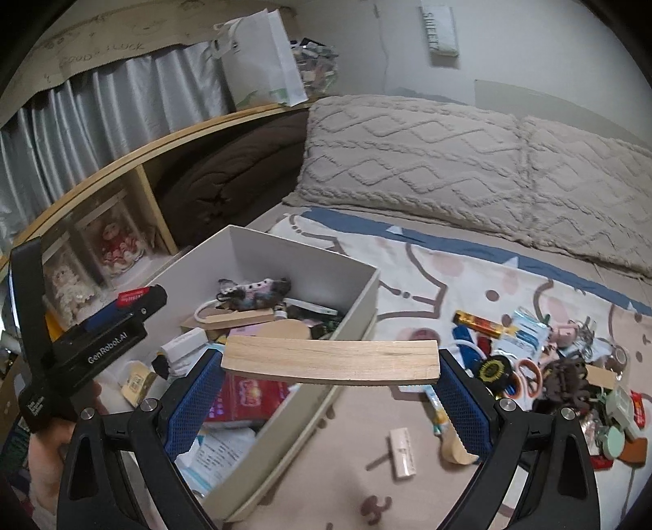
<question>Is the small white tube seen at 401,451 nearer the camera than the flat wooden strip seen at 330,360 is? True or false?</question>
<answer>false</answer>
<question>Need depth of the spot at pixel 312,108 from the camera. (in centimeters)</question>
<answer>approx. 68.2 centimeters</answer>
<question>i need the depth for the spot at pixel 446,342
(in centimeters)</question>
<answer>approx. 30.6 centimeters</answer>
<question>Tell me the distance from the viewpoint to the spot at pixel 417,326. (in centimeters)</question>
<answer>approx. 34.0 centimeters</answer>
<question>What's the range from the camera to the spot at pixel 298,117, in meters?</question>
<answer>approx. 0.676 meters</answer>
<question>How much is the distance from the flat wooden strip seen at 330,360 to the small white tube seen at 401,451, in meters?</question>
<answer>approx. 0.180 meters</answer>
